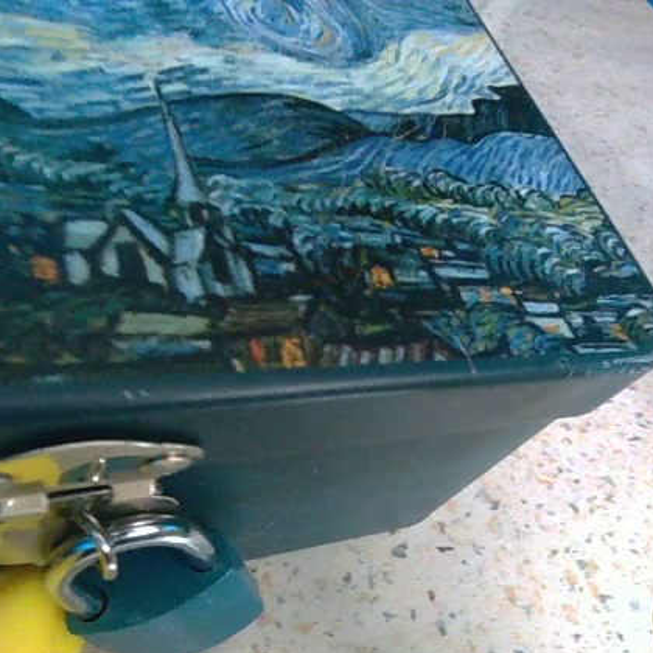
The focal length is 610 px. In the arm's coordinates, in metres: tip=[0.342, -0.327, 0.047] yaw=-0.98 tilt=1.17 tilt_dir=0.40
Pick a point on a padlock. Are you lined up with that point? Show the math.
Padlock: pixel (168, 600)
Going straight down, the gripper lands at: (297, 644)
Offset right in the image ≈ -0.029 m
Offset up in the image ≈ -0.005 m (as if seen from straight overhead; perspective puts the point's pixel above the landing spot)
Image right, in the arm's axes = (cos(yaw), sin(yaw)) = (cos(-0.98), sin(-0.98)) = (0.557, -0.830)
Image up, in the arm's axes = (-sin(yaw), cos(yaw)) = (0.830, 0.557)
Move = offset right × image right + offset up × image up = -0.029 × (0.557, -0.830) + (-0.005) × (0.830, 0.557) = (-0.020, 0.021) m
Goal = tip + move = (0.342, -0.327) + (-0.020, 0.021) = (0.322, -0.306) m
Length of the move = √((-0.020)² + 0.021²) = 0.029 m
Lined up (within 0.02 m)? 0.029 ≥ 0.02, so no
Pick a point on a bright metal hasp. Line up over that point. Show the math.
Bright metal hasp: pixel (66, 476)
Going straight down, the gripper lands at: (297, 644)
Offset right in the image ≈ -0.044 m
Offset up in the image ≈ -0.003 m
Image right, in the arm's axes = (cos(yaw), sin(yaw)) = (cos(-0.98), sin(-0.98)) = (0.557, -0.830)
Image up, in the arm's axes = (-sin(yaw), cos(yaw)) = (0.830, 0.557)
Move = offset right × image right + offset up × image up = -0.044 × (0.557, -0.830) + (-0.003) × (0.830, 0.557) = (-0.027, 0.035) m
Goal = tip + move = (0.342, -0.327) + (-0.027, 0.035) = (0.315, -0.292) m
Length of the move = √((-0.027)² + 0.035²) = 0.044 m
Lined up before moving (within 0.02 m)? 0.044 ≥ 0.02, so no
